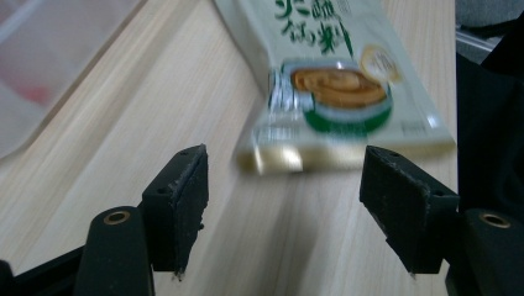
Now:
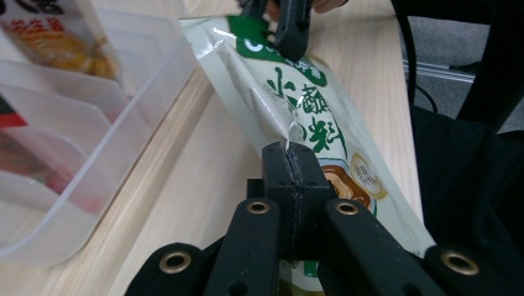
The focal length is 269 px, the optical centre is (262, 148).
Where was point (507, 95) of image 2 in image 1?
out of view
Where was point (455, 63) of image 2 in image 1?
[467, 24]
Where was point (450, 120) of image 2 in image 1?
[480, 68]
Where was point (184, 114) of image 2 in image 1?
out of view
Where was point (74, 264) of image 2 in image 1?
[11, 168]
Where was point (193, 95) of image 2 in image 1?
out of view
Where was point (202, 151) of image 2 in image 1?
[194, 48]
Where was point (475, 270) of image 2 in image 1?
on the gripper
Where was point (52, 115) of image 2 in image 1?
out of view
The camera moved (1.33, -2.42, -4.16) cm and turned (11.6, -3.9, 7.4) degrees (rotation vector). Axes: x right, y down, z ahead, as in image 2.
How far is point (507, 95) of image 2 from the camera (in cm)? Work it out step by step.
In image 1: out of view, so can't triangulate
Depth ~ 31.3 cm
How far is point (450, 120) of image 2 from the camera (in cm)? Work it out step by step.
In image 1: (480, 68)
Lens distortion: small
Corrected for the turn = (480, 68) rotated by (-11.6, 3.9, -7.4) degrees = (491, 93)
Parallax in x = 491 - 450 = 41 px
Pixels from centre = 491 - 262 = 229 px
Depth = (focal length * move right - pixels from centre * move ahead) / parallax = (269 * 1.33 - 229 * (-4.16)) / 41 = (357.77 - (-952.64)) / 41 = 1310.41 / 41 = 32.0 cm
